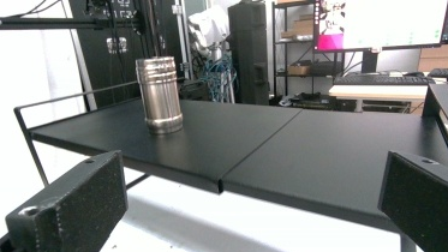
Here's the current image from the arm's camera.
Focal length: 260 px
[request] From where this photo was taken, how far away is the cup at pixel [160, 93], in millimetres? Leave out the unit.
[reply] 270
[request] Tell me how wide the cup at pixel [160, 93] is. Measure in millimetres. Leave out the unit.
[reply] 38
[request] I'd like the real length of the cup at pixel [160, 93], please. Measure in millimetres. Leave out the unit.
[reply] 78
